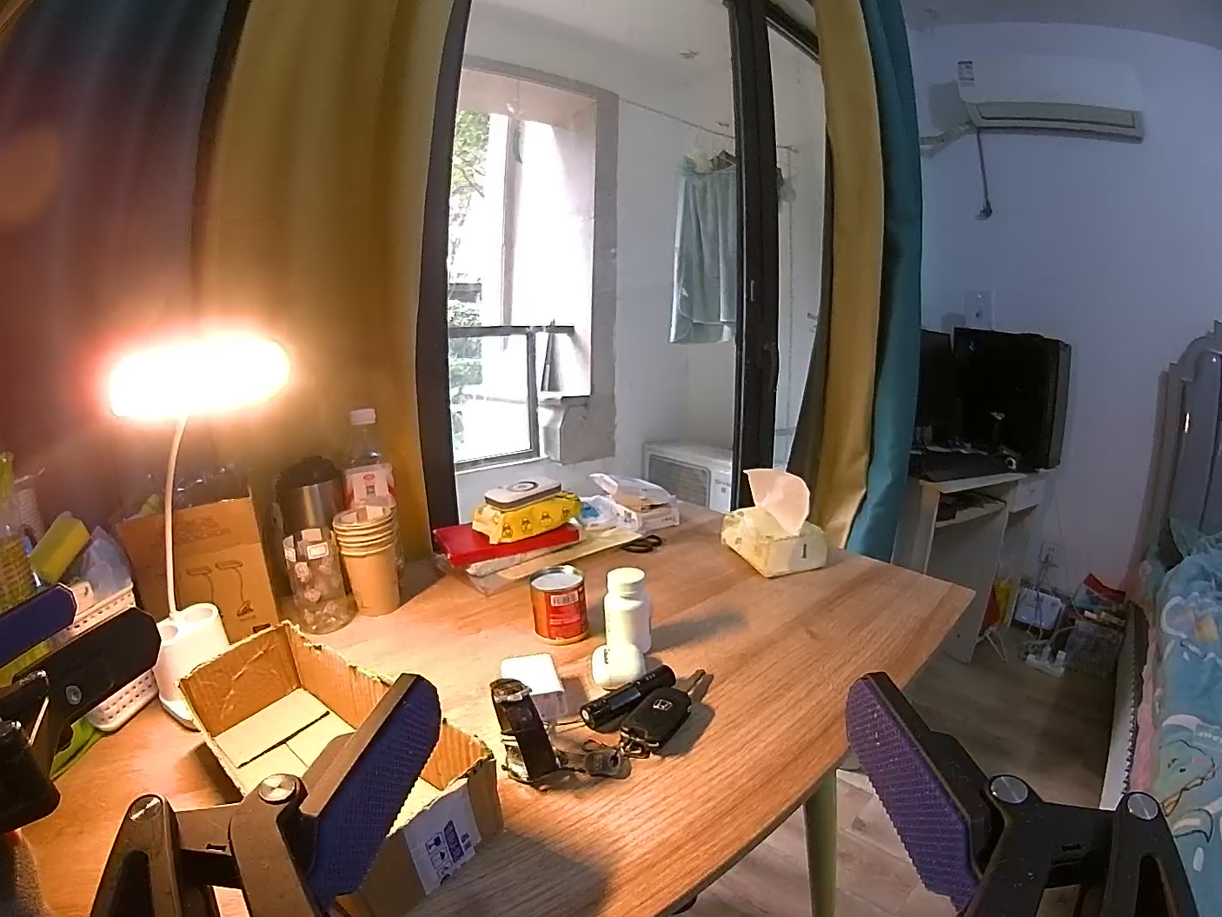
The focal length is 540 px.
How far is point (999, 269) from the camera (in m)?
1.60
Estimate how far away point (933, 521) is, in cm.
120.8
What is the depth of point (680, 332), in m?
2.13
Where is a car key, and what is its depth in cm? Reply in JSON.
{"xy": [657, 718], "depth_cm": 38.0}
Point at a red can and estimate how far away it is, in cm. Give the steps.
Location: (555, 588)
Endpoints: (555, 567), (564, 643)
Span in the image = √((564 − 555)² + (643 − 567)²) = 77 px
Real span ≈ 7.6 cm
Depth = focal length × real span / span in the image = 540 × 7.6 / 77 = 53.3 cm
